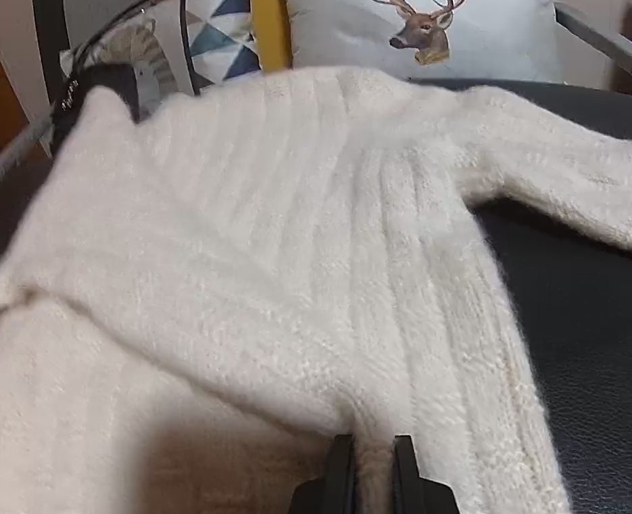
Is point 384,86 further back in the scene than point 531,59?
No.

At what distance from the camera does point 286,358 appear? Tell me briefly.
Roughly 5 inches from the viewpoint.

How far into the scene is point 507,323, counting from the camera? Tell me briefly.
5 inches from the camera.

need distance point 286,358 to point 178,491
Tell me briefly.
They're about 2 inches apart.

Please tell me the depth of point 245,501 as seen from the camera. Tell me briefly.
4 inches or so.

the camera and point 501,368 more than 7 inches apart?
No.

